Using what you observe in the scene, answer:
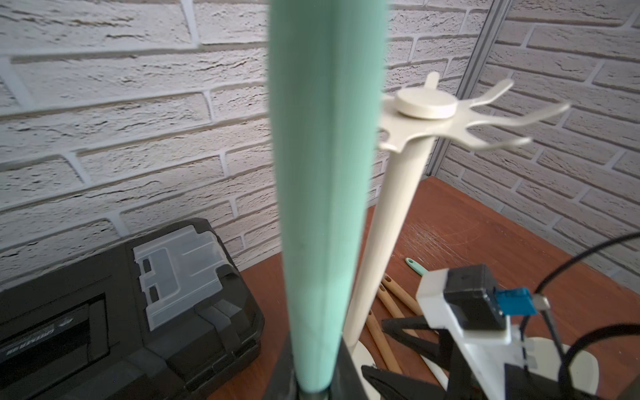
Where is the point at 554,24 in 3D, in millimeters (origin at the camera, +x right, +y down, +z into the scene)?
(525, -374, 492)

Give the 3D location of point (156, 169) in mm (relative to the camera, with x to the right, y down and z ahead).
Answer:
(-233, -51, 330)

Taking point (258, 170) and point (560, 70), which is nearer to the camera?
point (258, 170)

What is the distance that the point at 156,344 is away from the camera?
234mm

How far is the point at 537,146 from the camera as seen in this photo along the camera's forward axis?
0.58m

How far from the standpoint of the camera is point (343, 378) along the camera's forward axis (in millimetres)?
64

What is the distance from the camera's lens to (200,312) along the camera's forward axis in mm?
259

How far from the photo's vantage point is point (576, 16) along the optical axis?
46.7 centimetres

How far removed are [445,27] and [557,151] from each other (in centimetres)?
39.9

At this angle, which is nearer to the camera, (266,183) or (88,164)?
(88,164)

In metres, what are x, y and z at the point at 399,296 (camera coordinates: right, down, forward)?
(0.174, 0.173, 0.461)

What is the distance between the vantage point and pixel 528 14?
0.52 metres

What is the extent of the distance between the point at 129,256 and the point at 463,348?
1.288 feet

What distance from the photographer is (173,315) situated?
25.4cm

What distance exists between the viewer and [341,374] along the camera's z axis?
0.07m

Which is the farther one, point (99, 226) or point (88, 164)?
point (99, 226)

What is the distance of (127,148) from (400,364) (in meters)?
0.52

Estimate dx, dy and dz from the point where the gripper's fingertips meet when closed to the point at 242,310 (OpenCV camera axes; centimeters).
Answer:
(-8.9, 6.9, 17.9)

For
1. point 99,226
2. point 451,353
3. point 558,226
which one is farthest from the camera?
point 558,226

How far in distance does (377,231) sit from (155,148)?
32.7 centimetres

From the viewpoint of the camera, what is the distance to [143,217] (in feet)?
1.17

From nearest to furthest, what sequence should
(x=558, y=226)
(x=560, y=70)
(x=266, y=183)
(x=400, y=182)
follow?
1. (x=400, y=182)
2. (x=266, y=183)
3. (x=560, y=70)
4. (x=558, y=226)

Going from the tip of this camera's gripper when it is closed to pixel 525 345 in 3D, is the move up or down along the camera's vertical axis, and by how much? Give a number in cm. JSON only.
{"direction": "down", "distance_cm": 5.6}

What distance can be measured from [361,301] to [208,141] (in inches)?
12.17

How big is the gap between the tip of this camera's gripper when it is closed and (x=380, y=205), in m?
0.07

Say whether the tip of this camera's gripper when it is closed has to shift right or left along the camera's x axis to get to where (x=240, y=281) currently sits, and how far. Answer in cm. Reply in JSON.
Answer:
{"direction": "left", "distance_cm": 10.0}

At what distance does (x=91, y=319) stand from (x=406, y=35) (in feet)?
2.13
